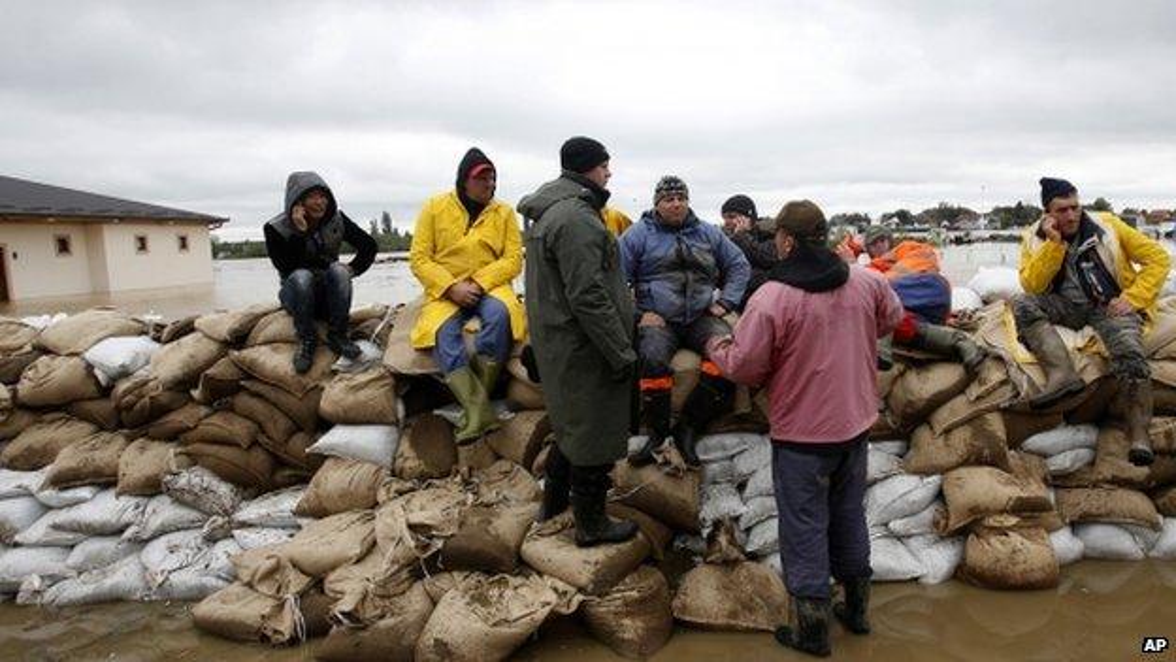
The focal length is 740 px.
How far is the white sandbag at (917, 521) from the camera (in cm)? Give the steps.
Edges: (886, 532), (943, 506)
Actual size: about 28.4 cm
Apparent size = sqrt((943 - 886)^2 + (532 - 506)^2) = 63 px
Depth = focal length * actual size / apparent size = 740 * 28.4 / 63 = 333.6 cm
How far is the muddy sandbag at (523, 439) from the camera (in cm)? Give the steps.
Edges: (488, 438), (548, 438)
Actual size: about 29.8 cm
Apparent size = 548 - 488 = 60 px
Depth = focal length * actual size / apparent size = 740 * 29.8 / 60 = 367.5 cm
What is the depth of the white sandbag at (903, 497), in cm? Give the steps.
Edges: (865, 507), (941, 483)
Actual size: about 36.4 cm
Apparent size = sqrt((941 - 865)^2 + (507 - 483)^2) = 80 px
Depth = focal length * actual size / apparent size = 740 * 36.4 / 80 = 336.7 cm
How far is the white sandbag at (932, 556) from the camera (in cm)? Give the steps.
Edges: (903, 543), (963, 543)
Actual size: about 26.8 cm
Apparent size = 963 - 903 = 60 px
Depth = focal length * actual size / apparent size = 740 * 26.8 / 60 = 330.5 cm
